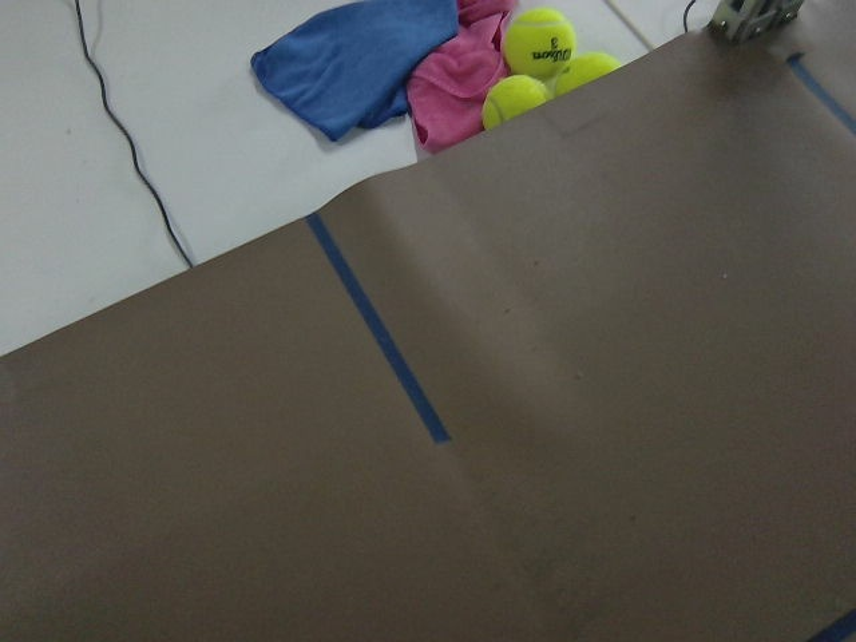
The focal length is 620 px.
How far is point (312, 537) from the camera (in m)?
0.376
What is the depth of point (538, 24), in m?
0.584
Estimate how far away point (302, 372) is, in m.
0.411
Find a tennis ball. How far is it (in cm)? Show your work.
Position in the image: (539, 43)
Endpoints: (506, 35), (573, 49)
Size in the image = √((573 − 506)² + (49 − 35)²) = 68 px
True size ≈ 6.5 cm
Distance from the camera = focal length × true size ÷ size in the image = 620 × 6.5 ÷ 68 = 59.3 cm
